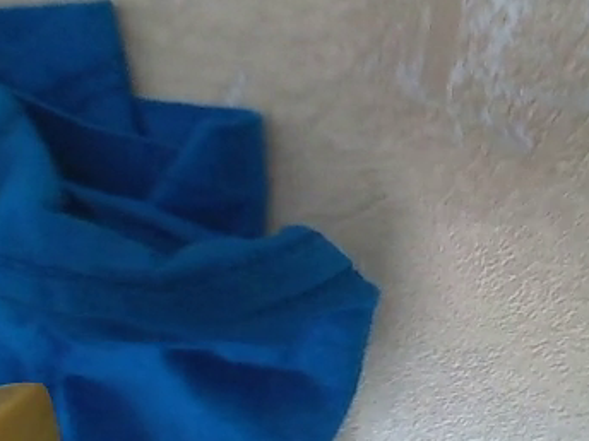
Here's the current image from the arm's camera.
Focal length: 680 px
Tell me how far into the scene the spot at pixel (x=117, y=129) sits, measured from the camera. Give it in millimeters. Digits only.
142
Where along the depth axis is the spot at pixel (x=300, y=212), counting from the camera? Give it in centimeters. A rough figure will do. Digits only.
13
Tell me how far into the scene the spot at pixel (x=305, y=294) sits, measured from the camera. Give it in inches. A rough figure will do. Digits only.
4
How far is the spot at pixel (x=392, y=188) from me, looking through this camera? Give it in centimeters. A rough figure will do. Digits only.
12
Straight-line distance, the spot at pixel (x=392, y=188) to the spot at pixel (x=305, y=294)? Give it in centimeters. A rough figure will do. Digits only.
3
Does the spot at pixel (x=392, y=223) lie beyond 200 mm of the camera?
No.
